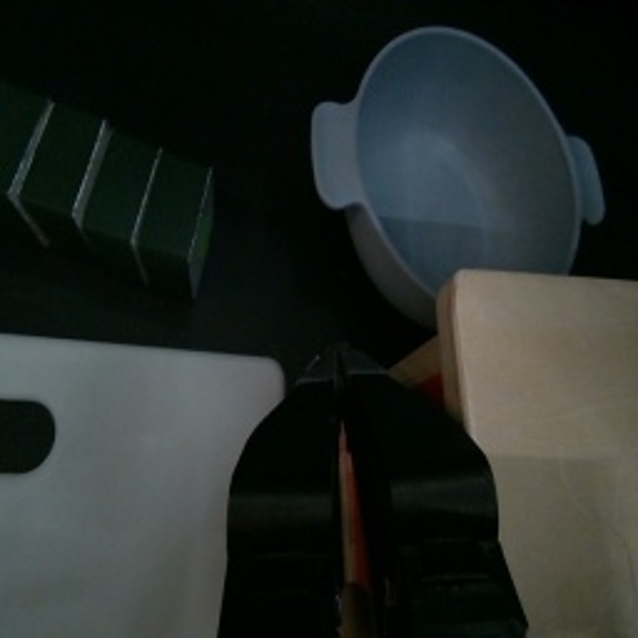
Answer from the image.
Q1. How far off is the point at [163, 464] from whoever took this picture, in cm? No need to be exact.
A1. 18 centimeters

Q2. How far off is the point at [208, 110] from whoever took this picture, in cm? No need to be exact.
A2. 23 centimeters

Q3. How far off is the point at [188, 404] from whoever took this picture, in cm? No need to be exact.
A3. 18 centimeters

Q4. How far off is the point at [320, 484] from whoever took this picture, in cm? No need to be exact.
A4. 7 centimeters

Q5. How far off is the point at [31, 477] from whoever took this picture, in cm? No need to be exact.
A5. 16 centimeters

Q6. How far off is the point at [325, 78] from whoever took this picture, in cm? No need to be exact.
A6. 26 centimeters

